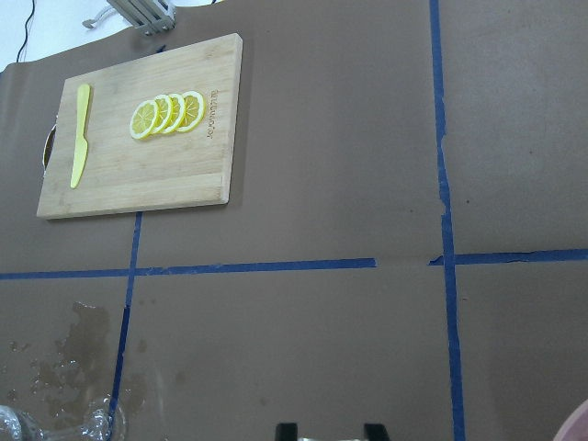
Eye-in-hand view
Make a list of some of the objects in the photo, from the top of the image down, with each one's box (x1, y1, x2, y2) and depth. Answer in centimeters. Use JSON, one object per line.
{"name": "wooden cutting board", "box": [37, 34, 243, 219], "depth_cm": 59.2}
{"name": "yellow knife", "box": [71, 84, 91, 188], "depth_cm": 66.5}
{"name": "lemon slice", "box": [176, 91, 205, 132], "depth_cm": 56.8}
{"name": "lemon slice", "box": [161, 94, 186, 133], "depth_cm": 57.2}
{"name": "lemon slice", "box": [151, 95, 173, 134], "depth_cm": 57.9}
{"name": "lemon slice", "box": [130, 100, 159, 140], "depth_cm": 59.4}

